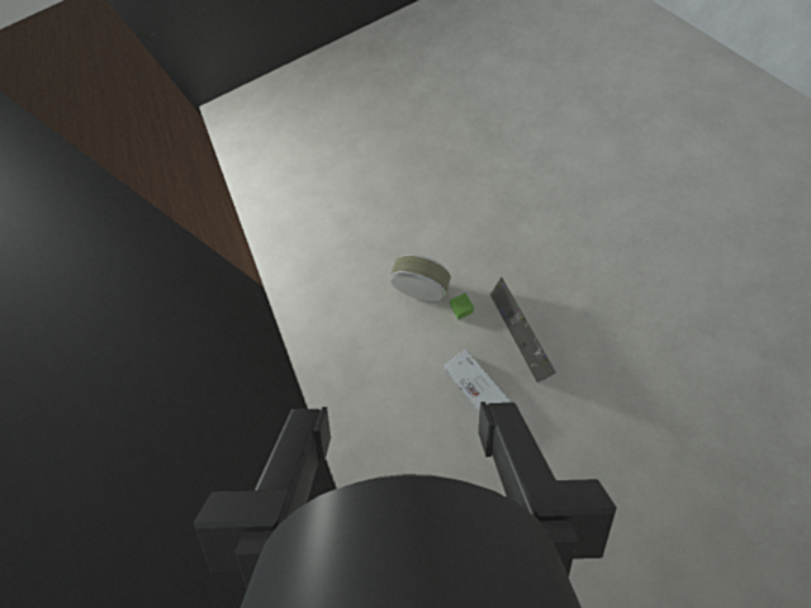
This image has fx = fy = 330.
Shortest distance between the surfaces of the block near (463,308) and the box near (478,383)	2.0 in
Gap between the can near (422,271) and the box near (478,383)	3.1 in
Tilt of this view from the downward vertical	23 deg
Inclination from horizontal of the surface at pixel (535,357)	77 deg
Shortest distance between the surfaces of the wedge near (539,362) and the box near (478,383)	1.9 in
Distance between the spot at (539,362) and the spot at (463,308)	4.8 in
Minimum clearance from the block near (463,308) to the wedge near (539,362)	1.4 in
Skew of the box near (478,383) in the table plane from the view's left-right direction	53 deg
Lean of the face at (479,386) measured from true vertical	90 deg
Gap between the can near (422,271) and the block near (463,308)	0.3 in
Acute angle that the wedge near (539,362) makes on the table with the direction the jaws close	71 deg
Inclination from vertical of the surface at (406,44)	90 deg
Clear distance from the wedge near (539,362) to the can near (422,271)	2.5 in
